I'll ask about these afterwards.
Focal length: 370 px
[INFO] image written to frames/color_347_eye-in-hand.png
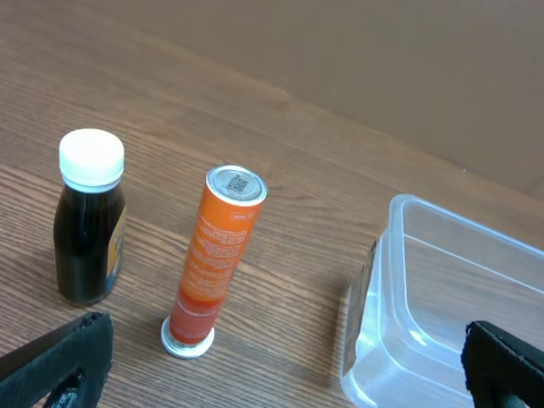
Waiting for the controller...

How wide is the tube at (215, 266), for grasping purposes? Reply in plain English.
The breadth of the tube at (215, 266) is about 0.025 m.
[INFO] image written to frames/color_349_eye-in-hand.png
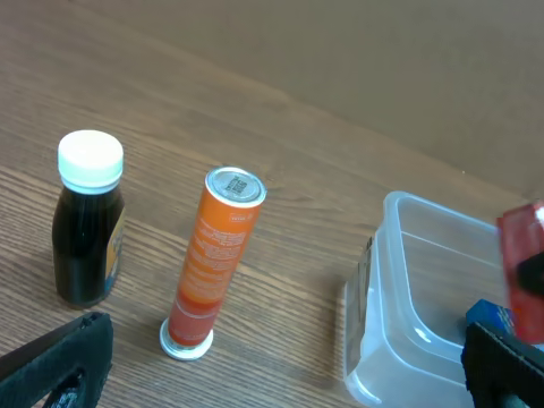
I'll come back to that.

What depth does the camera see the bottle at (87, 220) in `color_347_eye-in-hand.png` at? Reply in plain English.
The bottle at (87, 220) in `color_347_eye-in-hand.png` lies at roughly 0.190 m from the camera.
